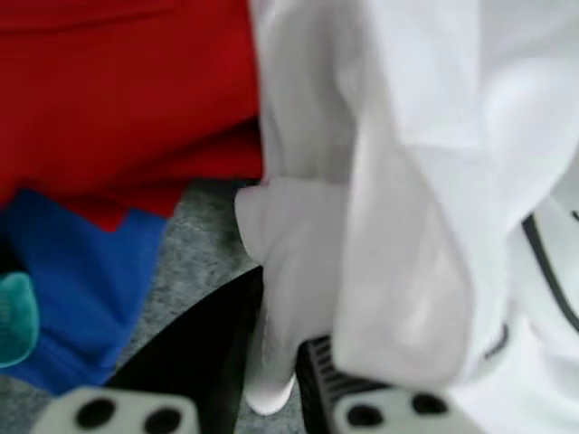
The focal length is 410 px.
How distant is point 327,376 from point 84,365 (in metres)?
0.099

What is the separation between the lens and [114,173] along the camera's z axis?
0.104 m

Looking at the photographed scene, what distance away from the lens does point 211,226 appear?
0.465 ft

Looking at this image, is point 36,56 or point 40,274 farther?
point 40,274

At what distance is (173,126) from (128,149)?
12 millimetres

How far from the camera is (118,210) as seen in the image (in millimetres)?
130

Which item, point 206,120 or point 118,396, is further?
point 206,120

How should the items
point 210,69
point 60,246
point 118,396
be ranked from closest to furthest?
point 118,396 → point 210,69 → point 60,246

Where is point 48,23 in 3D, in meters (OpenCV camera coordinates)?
(-0.052, -0.042, 0.091)

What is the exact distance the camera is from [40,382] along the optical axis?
0.145 m

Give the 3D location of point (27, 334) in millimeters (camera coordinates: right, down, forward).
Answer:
(-87, 42, 141)

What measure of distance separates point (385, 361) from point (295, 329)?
0.024 metres

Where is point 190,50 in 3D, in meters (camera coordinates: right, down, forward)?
(-0.022, -0.039, 0.098)

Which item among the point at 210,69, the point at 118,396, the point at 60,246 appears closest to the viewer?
the point at 118,396

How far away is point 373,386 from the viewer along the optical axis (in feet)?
0.275

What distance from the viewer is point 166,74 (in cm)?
9.8

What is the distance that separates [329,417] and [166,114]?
0.075 meters

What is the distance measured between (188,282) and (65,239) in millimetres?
42

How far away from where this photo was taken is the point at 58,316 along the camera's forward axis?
0.142 m

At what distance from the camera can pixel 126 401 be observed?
73 mm

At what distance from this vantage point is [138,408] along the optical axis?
0.072m

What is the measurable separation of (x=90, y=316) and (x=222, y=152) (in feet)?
0.248

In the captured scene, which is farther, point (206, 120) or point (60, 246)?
point (60, 246)
